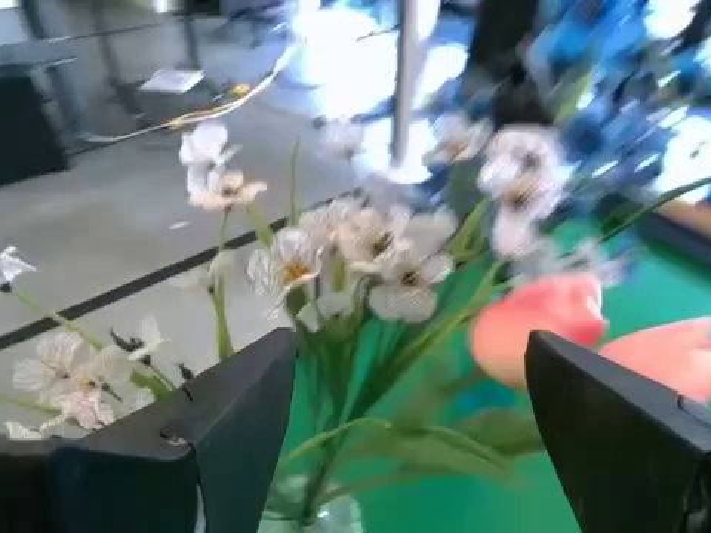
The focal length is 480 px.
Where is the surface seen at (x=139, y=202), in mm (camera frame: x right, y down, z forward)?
(-1073, -320, 2382)

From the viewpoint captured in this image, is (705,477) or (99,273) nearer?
(705,477)

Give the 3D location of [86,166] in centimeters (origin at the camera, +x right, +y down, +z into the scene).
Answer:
(-149.6, -55.6, 265.4)

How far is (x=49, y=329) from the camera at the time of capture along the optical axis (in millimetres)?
1714

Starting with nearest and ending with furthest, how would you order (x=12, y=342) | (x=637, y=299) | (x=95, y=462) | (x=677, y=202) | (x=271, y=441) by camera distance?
(x=95, y=462), (x=271, y=441), (x=637, y=299), (x=677, y=202), (x=12, y=342)

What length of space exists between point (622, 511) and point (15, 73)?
9.739ft

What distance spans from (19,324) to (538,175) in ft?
6.602

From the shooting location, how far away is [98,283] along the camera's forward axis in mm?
1924

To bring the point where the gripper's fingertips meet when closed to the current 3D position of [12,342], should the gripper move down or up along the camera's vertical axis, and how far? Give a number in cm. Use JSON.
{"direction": "down", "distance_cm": 24.7}

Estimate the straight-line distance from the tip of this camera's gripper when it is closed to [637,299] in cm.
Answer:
58.6

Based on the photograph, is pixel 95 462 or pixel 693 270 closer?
pixel 95 462

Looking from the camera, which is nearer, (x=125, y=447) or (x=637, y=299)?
(x=125, y=447)

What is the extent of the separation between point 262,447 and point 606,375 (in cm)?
6.3

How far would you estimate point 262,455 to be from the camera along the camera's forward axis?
8.8 cm

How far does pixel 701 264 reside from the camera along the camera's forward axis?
2.096 ft

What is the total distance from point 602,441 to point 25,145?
3.012 m

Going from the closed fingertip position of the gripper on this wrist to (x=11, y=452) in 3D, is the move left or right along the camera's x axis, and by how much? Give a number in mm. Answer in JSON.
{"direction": "left", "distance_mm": 35}

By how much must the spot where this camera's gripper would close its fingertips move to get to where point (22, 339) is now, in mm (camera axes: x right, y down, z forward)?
(-1189, 240, 1571)

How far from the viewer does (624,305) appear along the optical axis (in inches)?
22.88

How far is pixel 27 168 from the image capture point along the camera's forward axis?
98.35 inches

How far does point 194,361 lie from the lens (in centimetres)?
150.6

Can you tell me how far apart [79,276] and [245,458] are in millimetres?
2183

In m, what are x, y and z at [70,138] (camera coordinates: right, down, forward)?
(-1.647, -0.739, 2.753)

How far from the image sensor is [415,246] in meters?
0.218

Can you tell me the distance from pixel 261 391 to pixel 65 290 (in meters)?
2.135

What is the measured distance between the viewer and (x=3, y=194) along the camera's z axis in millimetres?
2431

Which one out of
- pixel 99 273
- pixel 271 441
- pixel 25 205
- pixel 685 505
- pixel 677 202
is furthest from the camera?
pixel 25 205
